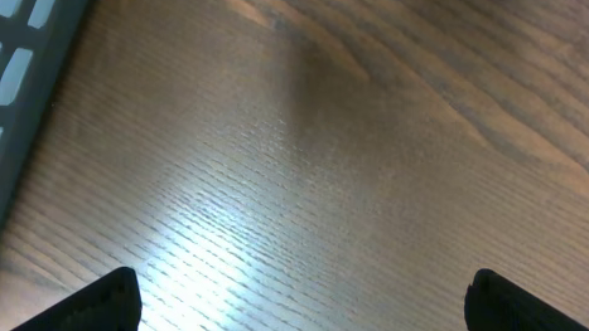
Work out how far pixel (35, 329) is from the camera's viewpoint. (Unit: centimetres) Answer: Roughly 6.9 cm
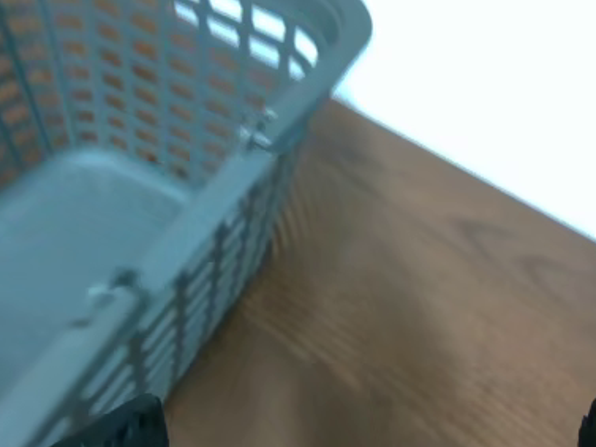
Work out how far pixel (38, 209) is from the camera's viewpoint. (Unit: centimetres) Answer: Roughly 52.2 cm
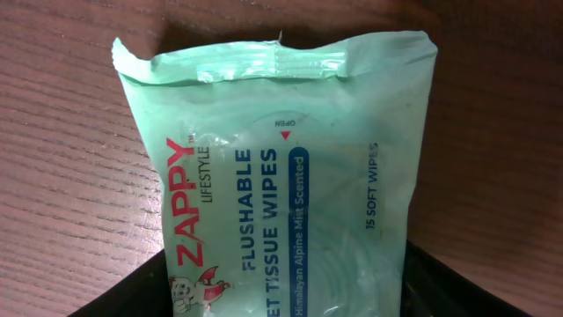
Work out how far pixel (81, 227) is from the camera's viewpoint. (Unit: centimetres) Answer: Roughly 10.0 cm
